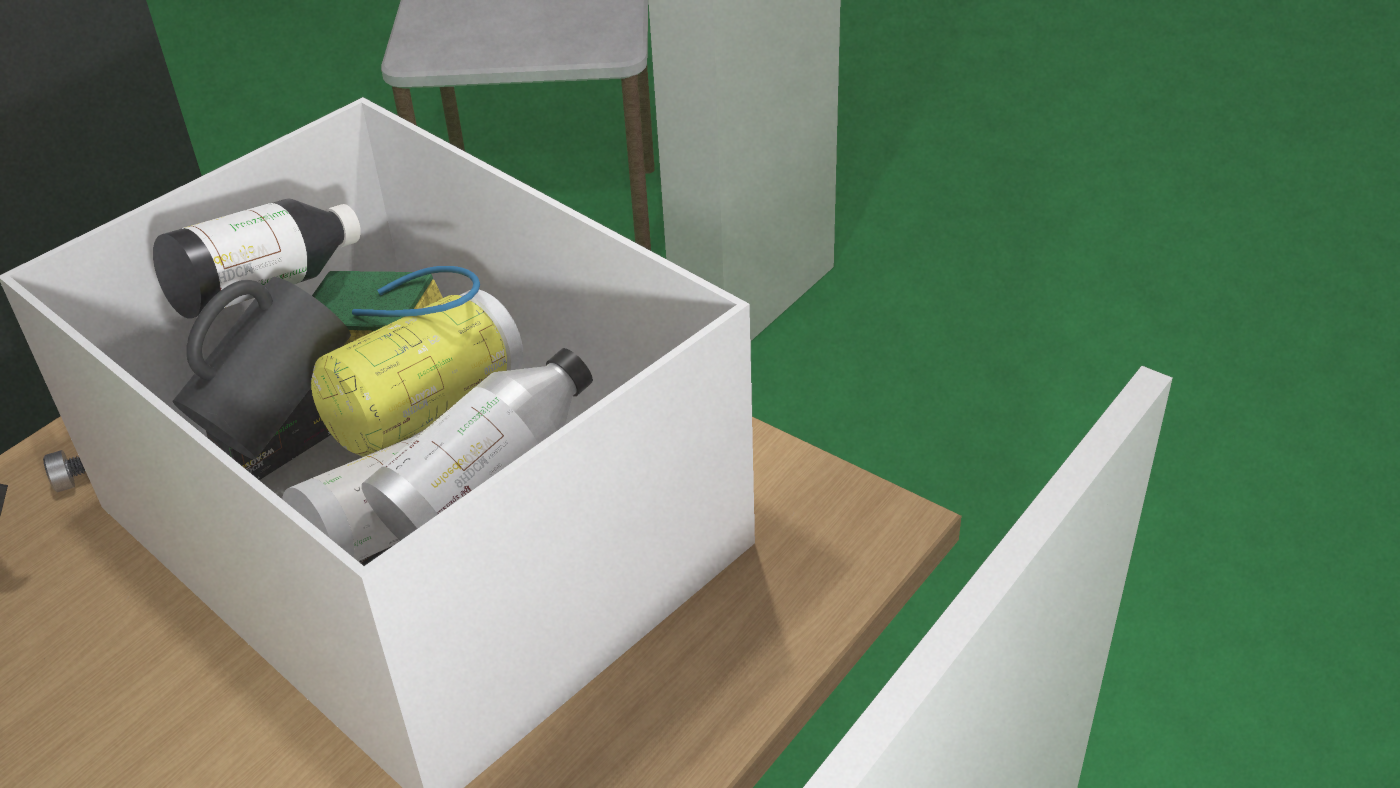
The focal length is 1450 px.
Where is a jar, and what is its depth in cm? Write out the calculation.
Position in the image: (412, 372)
Edge pixels: (321, 418), (515, 325)
Size in pixels = sqrt((515 - 321)^2 + (418 - 325)^2) = 215 px
True size: about 14.6 cm
Depth = focal length * true size / size in pixels = 1450 * 14.6 / 215 = 98.5 cm
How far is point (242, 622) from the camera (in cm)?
98.0
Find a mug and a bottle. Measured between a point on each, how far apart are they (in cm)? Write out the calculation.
Mug: pixel (257, 362), depth: about 96.7 cm
Bottle: pixel (249, 250), depth: about 99.8 cm
Offset across the image: about 7.9 cm
Depth offset = 99.8 - 96.7 = 3.1 cm
Straight-line distance = sqrt(offset across the image^2 + depth offset^2) = sqrt(7.9^2 + 3.1^2) = 8.5 cm
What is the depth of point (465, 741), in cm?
88.5
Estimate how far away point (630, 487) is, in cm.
89.7
